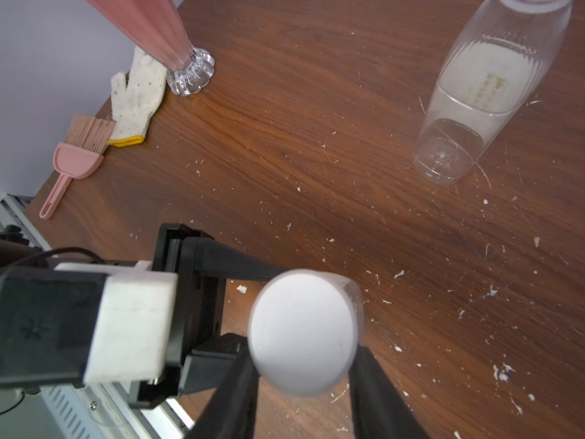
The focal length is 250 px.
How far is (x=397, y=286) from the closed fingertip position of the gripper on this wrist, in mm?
214

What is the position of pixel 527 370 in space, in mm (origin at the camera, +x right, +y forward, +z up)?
(219, 226, -131)

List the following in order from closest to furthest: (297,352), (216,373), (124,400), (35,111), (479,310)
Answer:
(297,352)
(216,373)
(479,310)
(124,400)
(35,111)

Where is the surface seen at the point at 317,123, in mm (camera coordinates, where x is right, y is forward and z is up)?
(39, 364, 132)

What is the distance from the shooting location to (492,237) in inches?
10.48

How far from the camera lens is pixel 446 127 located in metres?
0.214

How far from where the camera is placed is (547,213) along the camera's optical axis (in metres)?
0.261

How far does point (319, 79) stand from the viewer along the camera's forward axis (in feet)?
1.276

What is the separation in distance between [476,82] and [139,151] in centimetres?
47.7

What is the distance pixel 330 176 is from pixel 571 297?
0.269m

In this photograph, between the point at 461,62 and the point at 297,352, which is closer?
the point at 297,352

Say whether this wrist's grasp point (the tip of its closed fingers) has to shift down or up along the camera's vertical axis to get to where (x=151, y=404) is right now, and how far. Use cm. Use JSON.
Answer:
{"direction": "down", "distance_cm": 4.7}

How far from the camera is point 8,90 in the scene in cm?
40.5

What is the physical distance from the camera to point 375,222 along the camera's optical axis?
30.0 cm

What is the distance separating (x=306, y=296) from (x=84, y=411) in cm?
41.3

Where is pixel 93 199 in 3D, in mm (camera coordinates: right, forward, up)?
(-343, 424, 33)

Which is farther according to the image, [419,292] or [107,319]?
[419,292]

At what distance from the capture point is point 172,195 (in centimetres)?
38.6

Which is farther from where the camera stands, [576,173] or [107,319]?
[576,173]

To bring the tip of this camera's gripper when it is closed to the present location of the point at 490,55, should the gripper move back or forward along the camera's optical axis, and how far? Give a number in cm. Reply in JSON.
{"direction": "forward", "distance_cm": 6.5}

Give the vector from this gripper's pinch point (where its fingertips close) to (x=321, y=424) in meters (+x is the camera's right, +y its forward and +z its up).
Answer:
(0.028, 0.157, -0.146)

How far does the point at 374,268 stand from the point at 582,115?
0.960 ft

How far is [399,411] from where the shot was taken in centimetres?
6.3

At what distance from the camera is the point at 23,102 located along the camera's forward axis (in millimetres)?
422

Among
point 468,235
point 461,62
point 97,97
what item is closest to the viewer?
point 461,62

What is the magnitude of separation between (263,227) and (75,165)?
385 millimetres

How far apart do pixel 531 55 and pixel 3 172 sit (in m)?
0.736
